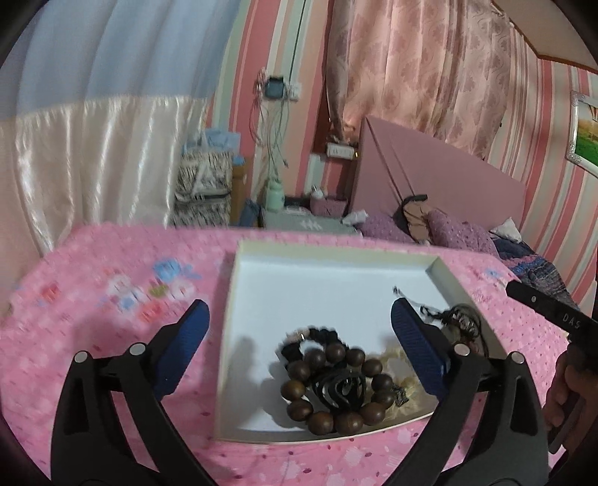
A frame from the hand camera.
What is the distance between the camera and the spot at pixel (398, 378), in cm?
That's 17 cm.
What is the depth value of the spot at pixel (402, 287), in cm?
The depth is 32 cm.
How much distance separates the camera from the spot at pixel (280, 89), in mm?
947 mm, roughly.
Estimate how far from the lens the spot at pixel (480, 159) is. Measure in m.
1.23 m.
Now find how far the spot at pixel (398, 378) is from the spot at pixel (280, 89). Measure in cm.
~116 cm
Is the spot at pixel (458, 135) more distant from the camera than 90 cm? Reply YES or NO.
YES
